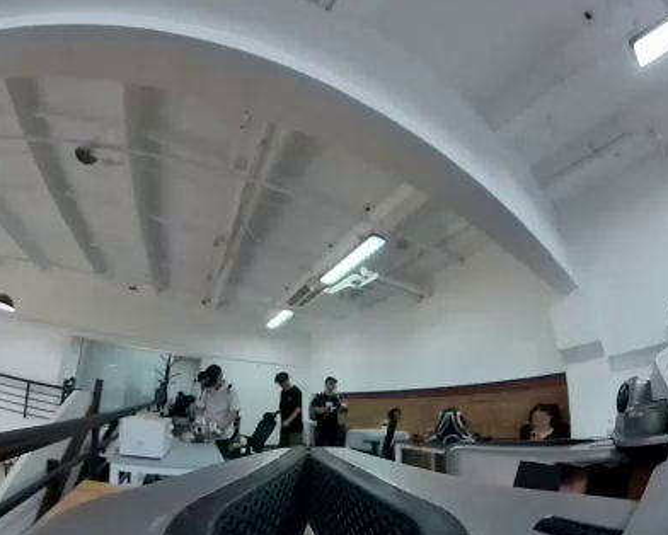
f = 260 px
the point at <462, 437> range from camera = 7 feet.
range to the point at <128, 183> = 8 feet.
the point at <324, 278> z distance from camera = 12 feet.
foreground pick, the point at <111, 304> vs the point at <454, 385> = The point at <454, 385>.
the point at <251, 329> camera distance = 19 feet.
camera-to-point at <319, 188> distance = 10 feet.
